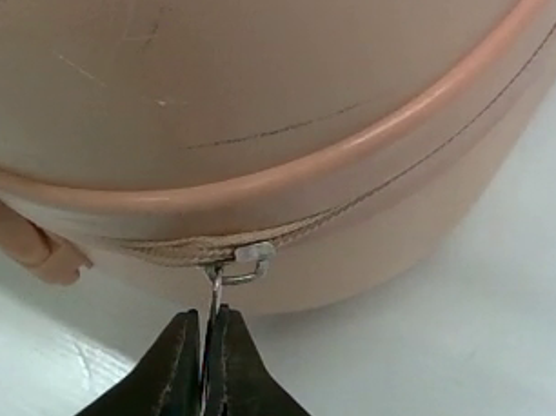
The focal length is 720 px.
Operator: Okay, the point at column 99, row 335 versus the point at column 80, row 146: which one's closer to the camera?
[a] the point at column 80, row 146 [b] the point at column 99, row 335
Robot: [a]
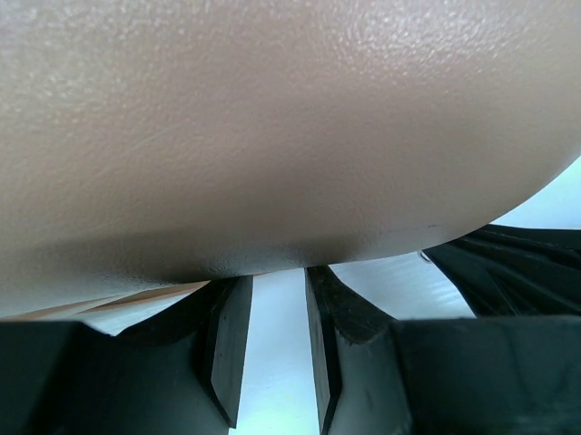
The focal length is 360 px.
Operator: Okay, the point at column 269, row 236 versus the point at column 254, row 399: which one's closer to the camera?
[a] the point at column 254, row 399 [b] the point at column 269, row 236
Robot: [b]
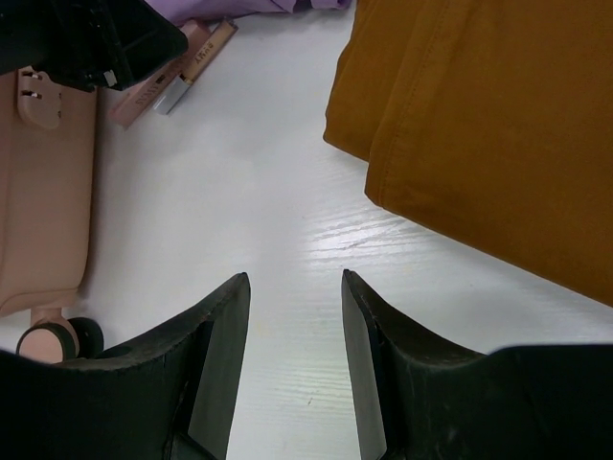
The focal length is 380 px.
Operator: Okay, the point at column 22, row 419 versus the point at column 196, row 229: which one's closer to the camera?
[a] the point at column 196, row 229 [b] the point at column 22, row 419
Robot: [b]
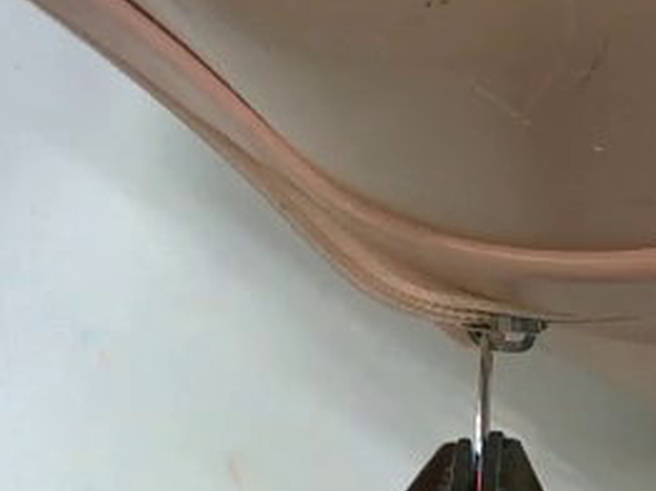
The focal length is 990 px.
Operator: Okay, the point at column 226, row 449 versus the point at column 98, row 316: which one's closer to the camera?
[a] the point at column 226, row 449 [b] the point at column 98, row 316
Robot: [a]
